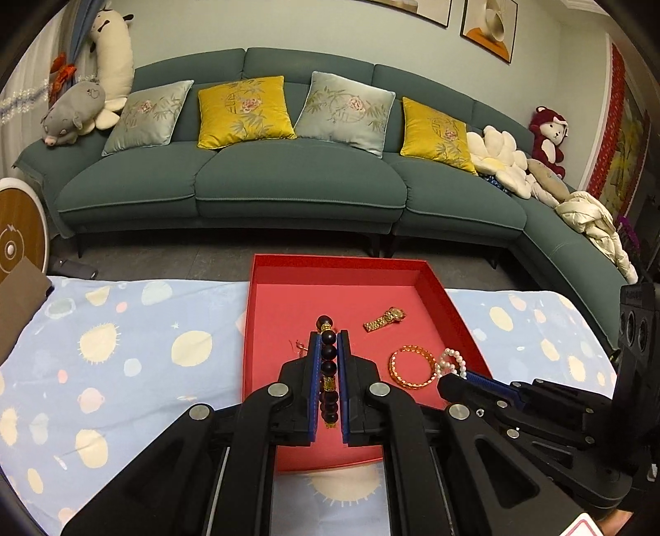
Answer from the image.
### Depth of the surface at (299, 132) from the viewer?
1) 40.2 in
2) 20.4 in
1

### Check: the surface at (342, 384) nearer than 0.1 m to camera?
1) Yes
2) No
1

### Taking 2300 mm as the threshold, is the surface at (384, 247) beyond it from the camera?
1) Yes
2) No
2

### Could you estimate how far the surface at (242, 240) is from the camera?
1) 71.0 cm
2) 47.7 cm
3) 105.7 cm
3

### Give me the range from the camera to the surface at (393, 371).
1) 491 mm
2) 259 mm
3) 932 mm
2

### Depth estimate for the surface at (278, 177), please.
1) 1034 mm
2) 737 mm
2

